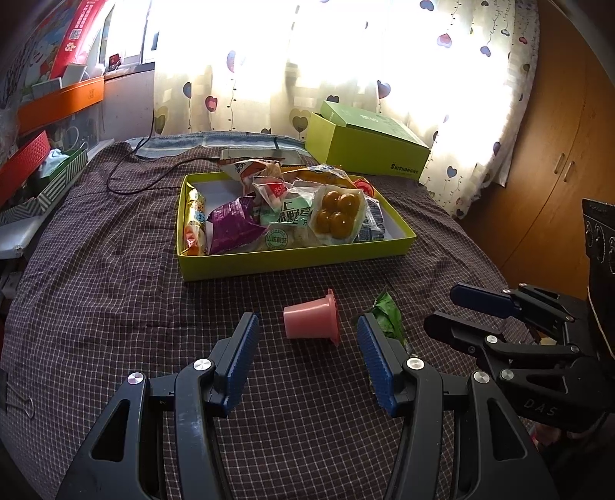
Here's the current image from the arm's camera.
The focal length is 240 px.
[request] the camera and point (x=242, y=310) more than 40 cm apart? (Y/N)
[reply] N
